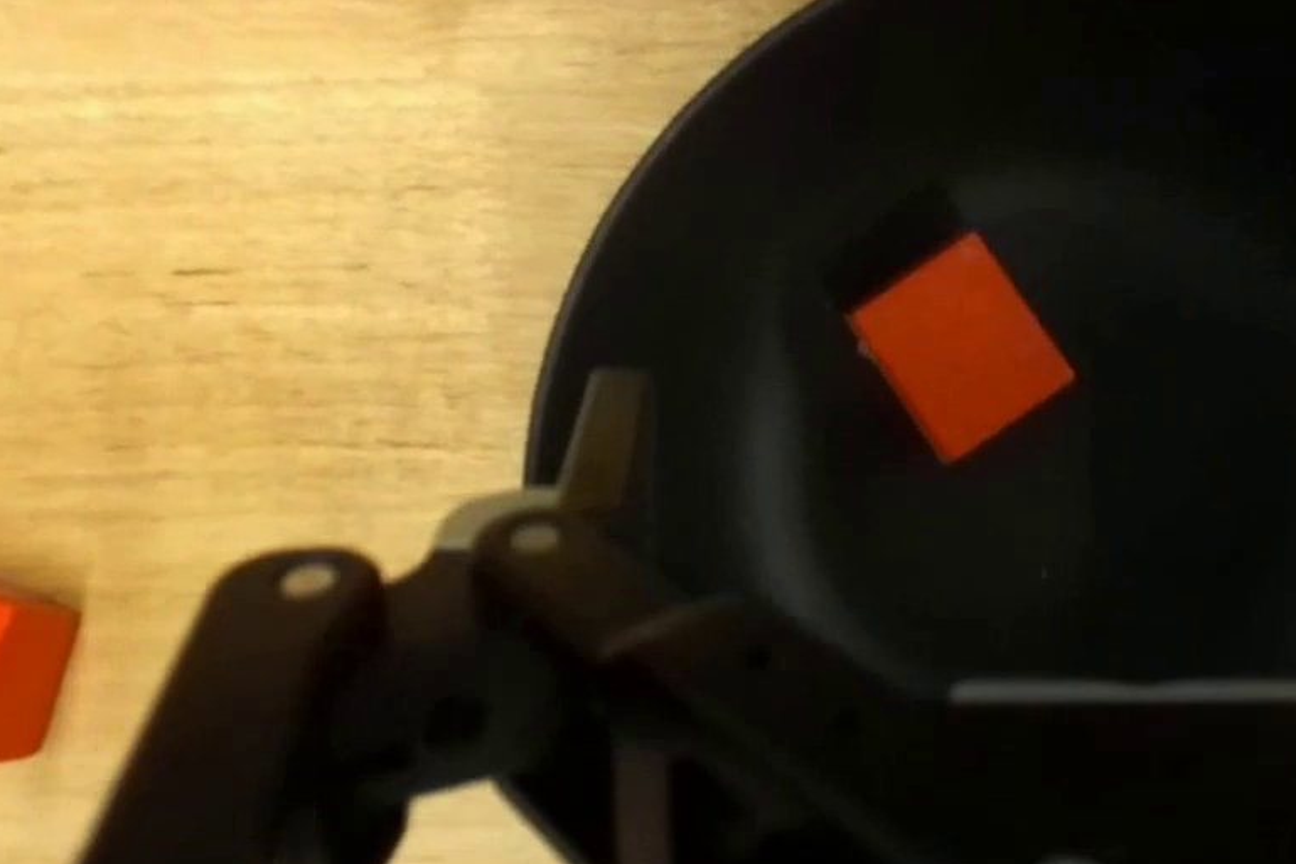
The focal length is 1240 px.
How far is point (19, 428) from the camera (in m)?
0.247
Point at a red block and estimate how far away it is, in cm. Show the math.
Location: (963, 351)
Opposite edges: (907, 272), (1013, 425)
Size in pixels = sqrt((1013 - 907)**2 + (425 - 272)**2) = 186 px
Physical size ~ 3.3 cm
Distance from the camera = focal length * physical size / size in pixels = 1240 * 3.3 / 186 = 22.0 cm
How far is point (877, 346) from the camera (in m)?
0.220
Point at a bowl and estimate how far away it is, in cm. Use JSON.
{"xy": [1212, 61], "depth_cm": 20.0}
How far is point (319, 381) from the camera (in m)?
0.245
